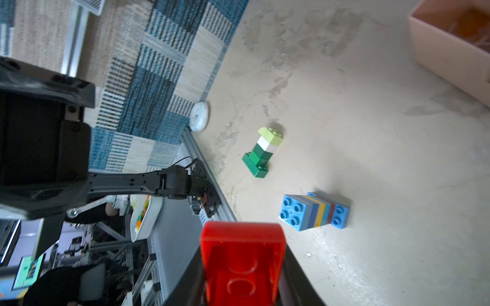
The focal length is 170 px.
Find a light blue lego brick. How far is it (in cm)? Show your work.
Pixel: (295, 214)
Edges: (281, 209), (310, 216)
Span in the image = √((310 - 281)² + (216 - 209)²) = 30 px
True span ≈ 3.6 cm
Distance = focal length · true span / span in the image = 170 · 3.6 / 30 = 20.4 cm
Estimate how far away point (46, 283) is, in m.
1.83
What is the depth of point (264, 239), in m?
0.07
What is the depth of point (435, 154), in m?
0.21
